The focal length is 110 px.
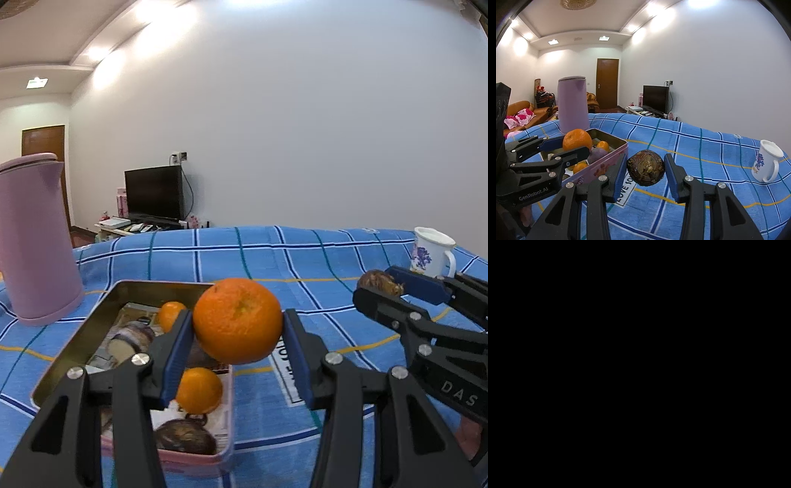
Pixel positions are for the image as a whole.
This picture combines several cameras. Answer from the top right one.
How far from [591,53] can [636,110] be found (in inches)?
128.58

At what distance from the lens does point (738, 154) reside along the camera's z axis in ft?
0.871

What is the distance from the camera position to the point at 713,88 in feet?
3.706

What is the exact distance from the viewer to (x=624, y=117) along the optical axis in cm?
45.3

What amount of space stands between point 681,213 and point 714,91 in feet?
4.524

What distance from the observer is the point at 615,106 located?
4.463 metres

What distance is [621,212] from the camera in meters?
0.141

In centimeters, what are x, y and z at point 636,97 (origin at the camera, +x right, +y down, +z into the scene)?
(-23.7, -81.3, 298.2)

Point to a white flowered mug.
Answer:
(767, 163)

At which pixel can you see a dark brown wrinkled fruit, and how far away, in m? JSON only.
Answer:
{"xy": [645, 170], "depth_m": 0.103}

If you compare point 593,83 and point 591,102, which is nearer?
point 591,102

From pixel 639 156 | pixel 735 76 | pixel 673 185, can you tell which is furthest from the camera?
pixel 735 76

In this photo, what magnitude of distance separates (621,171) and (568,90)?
1.256 ft

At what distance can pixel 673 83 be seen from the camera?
1716 mm

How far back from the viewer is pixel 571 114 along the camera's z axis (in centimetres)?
35.6

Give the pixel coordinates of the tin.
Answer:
[610,162]

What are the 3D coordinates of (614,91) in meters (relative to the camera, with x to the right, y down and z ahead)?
(-1.205, -1.415, 4.235)

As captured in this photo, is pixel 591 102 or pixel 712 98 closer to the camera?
pixel 712 98

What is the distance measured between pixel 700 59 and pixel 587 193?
5.501 feet

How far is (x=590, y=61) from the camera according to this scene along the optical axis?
133.95 inches
